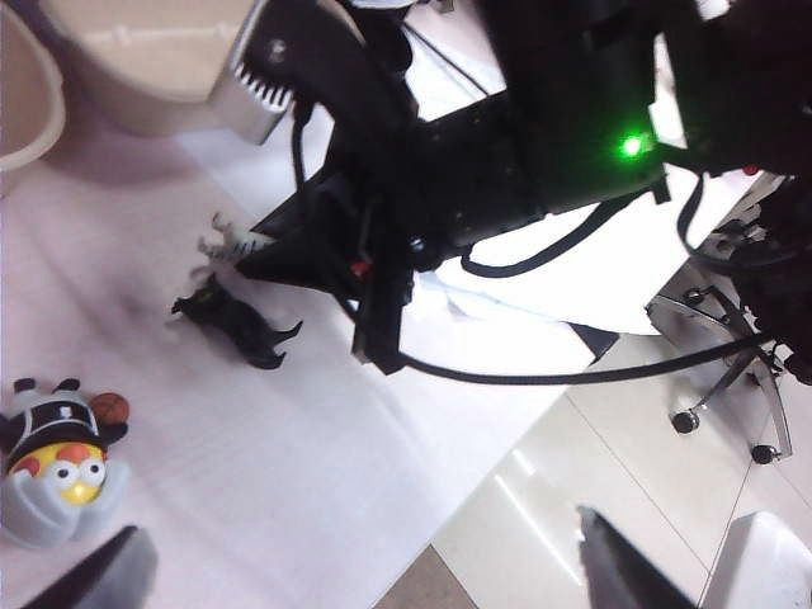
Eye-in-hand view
Pushed sideways the short way to the frame's border, which border does the rounded doll at (x=57, y=476) hit, right or left?
(A) right (B) left
(B)
If this photo were rotated 90 degrees clockwise, would the rounded doll at (x=57, y=476) end up below or above the black cat doll at (x=237, y=324)?
(A) below (B) above
(B)
If we cropped this photo down to only its left half, would the black cat doll at (x=237, y=324) still be in it?
(A) yes (B) no
(A)
